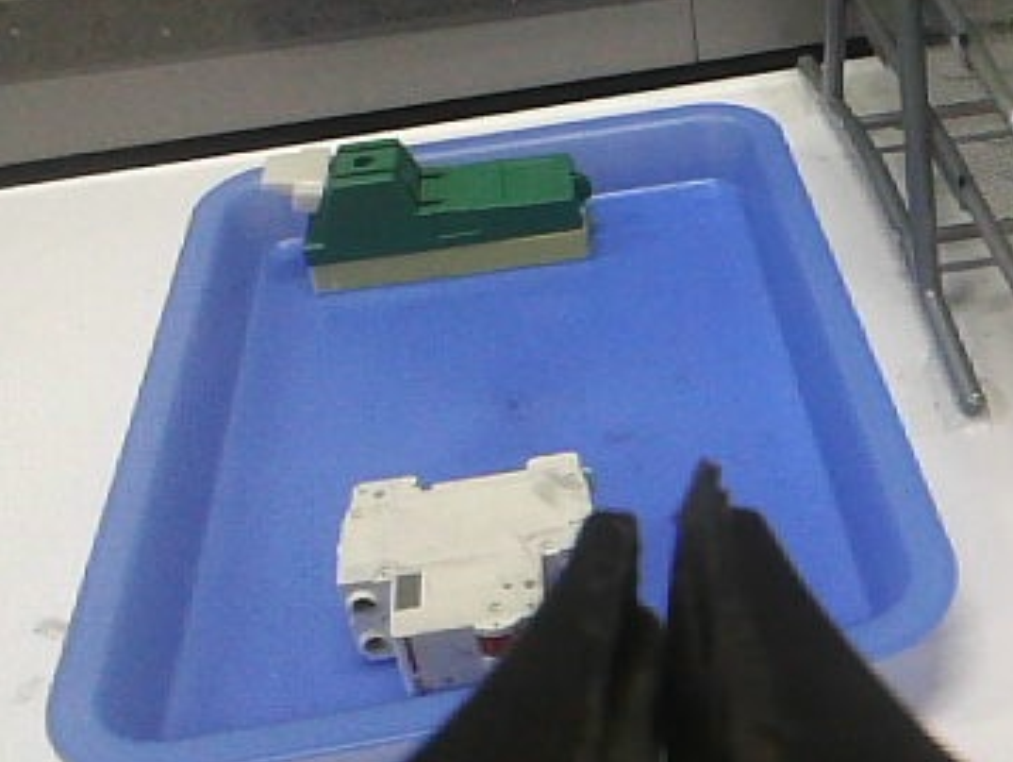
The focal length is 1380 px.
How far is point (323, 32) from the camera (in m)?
0.68
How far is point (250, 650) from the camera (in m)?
0.43
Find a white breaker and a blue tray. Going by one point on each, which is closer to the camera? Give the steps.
White breaker: pixel (445, 567), depth ≈ 40.6 cm
Blue tray: pixel (705, 335), depth ≈ 54.1 cm
Comparison: 40.6 < 54.1
Answer: white breaker
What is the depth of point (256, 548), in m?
0.47
